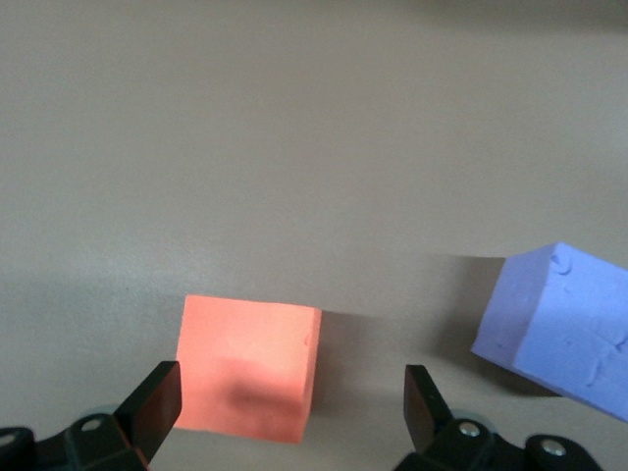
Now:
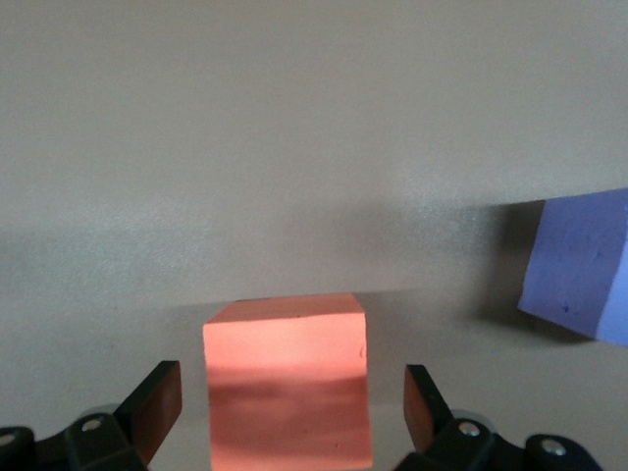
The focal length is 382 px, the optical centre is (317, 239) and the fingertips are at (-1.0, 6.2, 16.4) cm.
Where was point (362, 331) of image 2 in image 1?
[311, 322]
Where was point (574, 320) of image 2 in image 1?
[502, 353]
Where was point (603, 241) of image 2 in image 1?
[533, 287]
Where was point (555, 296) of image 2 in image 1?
[495, 336]
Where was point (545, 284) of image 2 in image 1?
[491, 327]
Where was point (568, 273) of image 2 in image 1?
[507, 315]
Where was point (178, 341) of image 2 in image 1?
[171, 339]
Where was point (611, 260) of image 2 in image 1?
[534, 302]
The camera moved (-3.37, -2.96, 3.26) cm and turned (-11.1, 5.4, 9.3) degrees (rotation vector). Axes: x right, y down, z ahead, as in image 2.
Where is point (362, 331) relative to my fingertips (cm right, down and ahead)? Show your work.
Same point in image 1: (311, 322)
Lens distortion: small
With the camera's turn undone = (311, 322) rotated by (11.1, -5.4, -9.3) degrees = (283, 250)
Disparity in y = 250 - 331 = -81 px
Pixels from centre = 250 - 239 = 11 px
Depth = (focal length × move down - pixels from centre × move ahead) / disparity = (382 × (-2.96) - 11 × 3.26) / (-81) = (-1130.72 - 35.86) / (-81) = -1166.58 / (-81) = 14.4 cm
Right of the camera = (x - centre x) × depth / focal length = (362 - 317) × 14.4 / 382 = 1.7 cm
Down from the camera = (y - centre y) × depth / focal length = (331 - 239) × 14.4 / 382 = 3.5 cm
From the fingertips = (right, down, depth) - fingertips = (1.7, 3.5, 14.4) - (-1.0, 6.2, 16.4) = (2.7, -2.7, -2.0) cm
Between the fingers? no
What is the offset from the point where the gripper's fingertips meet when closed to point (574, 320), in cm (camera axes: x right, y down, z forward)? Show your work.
Same point in image 1: (502, 353)
Lens distortion: small
With the camera's turn undone = (502, 353) rotated by (11.1, -5.4, -9.3) degrees = (464, 247)
Disparity in x = 464 - 574 = -110 px
Pixels from centre = 464 - 317 = 147 px
Depth = (focal length × move right - pixels from centre × move ahead) / disparity = (382 × (-3.37) - 147 × 3.26) / (-110) = (-1287.34 - 479.22) / (-110) = -1766.56 / (-110) = 16.1 cm
Right of the camera ≈ 11.0 cm
Down from the camera ≈ 3.4 cm
From the fingertips = (right, down, depth) - fingertips = (11.0, 3.4, 16.1) - (-1.0, 6.2, 16.4) = (12.0, -2.8, -0.3) cm
Between the fingers? no
